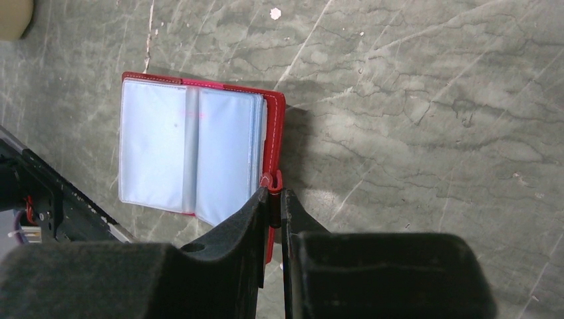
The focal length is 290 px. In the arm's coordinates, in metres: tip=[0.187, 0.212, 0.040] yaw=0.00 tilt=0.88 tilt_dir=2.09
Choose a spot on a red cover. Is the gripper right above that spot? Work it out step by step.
Red cover: at (271, 179)
Spot straight below the gripper: (305, 182)
Offset right in the picture: about -0.014 m
Offset up in the picture: about 0.003 m
Picture right, in the arm's axes = (cos(yaw), sin(yaw)) = (cos(0.00), sin(0.00)) = (1.000, 0.000)
Picture up, in the arm's axes = (-sin(yaw), cos(yaw)) = (0.000, 1.000)
Move = offset right * picture right + offset up * picture up = -0.014 * (1.000, 0.000) + 0.003 * (0.000, 1.000) = (-0.014, 0.003) m
Target = tip + move = (0.187, 0.212) + (-0.014, 0.003) = (0.173, 0.215) m
Length of the move = sqrt((-0.014)^2 + 0.003^2) = 0.014 m
Lined up (within 0.02 m)? 0.014 < 0.02, so yes
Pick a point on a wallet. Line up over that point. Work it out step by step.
Wallet: at (200, 136)
Spot straight below the gripper: (305, 182)
Offset right in the picture: about -0.062 m
Offset up in the picture: about 0.027 m
Picture right, in the arm's axes = (cos(yaw), sin(yaw)) = (cos(0.00), sin(0.00)) = (1.000, 0.000)
Picture up, in the arm's axes = (-sin(yaw), cos(yaw)) = (0.000, 1.000)
Move = offset right * picture right + offset up * picture up = -0.062 * (1.000, 0.000) + 0.027 * (0.000, 1.000) = (-0.062, 0.027) m
Target = tip + move = (0.187, 0.212) + (-0.062, 0.027) = (0.125, 0.239) m
Length of the move = sqrt((-0.062)^2 + 0.027^2) = 0.068 m
Already lined up (within 0.02 m)? 0.068 >= 0.02, so no
